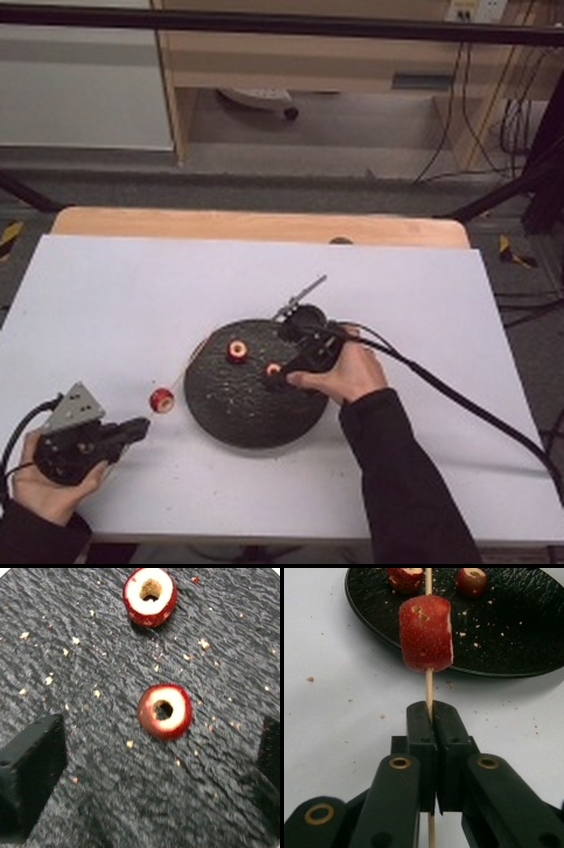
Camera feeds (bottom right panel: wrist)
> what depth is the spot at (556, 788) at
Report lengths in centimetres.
About 15.4 cm.
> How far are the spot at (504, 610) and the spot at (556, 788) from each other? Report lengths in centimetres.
About 16.2 cm.
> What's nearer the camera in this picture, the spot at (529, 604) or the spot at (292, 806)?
The spot at (292, 806).
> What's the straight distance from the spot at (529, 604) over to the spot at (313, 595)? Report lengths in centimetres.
About 20.2 cm.
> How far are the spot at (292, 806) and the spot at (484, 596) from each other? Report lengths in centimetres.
About 23.8 cm.
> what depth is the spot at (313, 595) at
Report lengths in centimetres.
About 21.9 cm.
